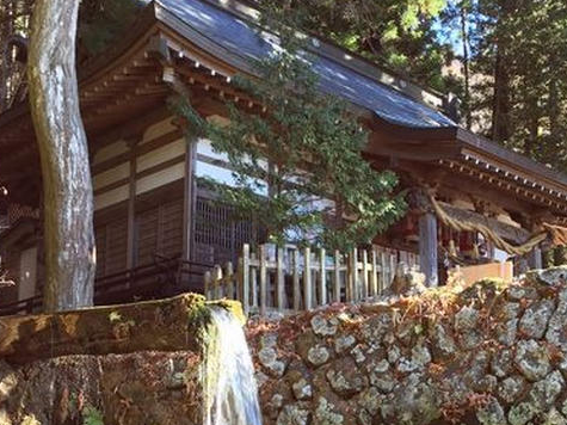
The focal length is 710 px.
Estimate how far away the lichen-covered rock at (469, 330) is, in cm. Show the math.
Edge pixels: (469, 306), (465, 349)
Real size ≈ 33.4 cm
Size in the image = √((469 - 465)² + (349 - 306)²) = 43 px
Distance = focal length × real size / size in the image = 710 × 33.4 / 43 = 551.5 cm
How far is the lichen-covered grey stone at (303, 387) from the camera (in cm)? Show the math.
Edge pixels: (302, 377), (302, 400)
Real size ≈ 19.6 cm
Size in the image = 400 - 377 = 23 px
Distance = focal length × real size / size in the image = 710 × 19.6 / 23 = 605.0 cm
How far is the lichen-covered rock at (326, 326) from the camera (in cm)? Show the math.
Edge pixels: (310, 323), (338, 323)
Real size ≈ 24.5 cm
Size in the image = 338 - 310 = 28 px
Distance = focal length × real size / size in the image = 710 × 24.5 / 28 = 621.2 cm
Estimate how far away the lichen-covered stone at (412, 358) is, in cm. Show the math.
Edge pixels: (399, 358), (431, 358)
Real size ≈ 25.9 cm
Size in the image = 431 - 399 = 32 px
Distance = focal length × real size / size in the image = 710 × 25.9 / 32 = 574.7 cm
